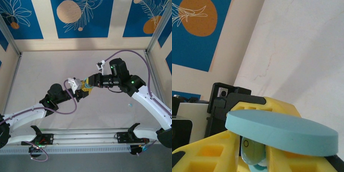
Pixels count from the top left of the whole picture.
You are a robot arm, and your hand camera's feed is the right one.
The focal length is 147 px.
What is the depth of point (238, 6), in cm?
67.8
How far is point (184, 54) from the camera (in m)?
0.636
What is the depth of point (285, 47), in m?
0.508
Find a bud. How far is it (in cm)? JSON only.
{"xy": [248, 150], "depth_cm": 8.5}
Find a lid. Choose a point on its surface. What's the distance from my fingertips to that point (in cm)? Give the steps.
Where the fingertips would meet: pixel (252, 135), depth ~ 9.4 cm
Lid: pixel (281, 132), depth ~ 5.9 cm
Ahead = object depth - fingertip depth = 5.9 - 9.4 = -3.5 cm
Right of the fingertips ~ 1.1 cm
Down from the fingertips ~ -1.4 cm
Straight-line distance = sqrt(ahead**2 + right**2 + down**2) = sqrt((-3.5)**2 + 1.1**2 + (-1.4)**2) = 3.9 cm
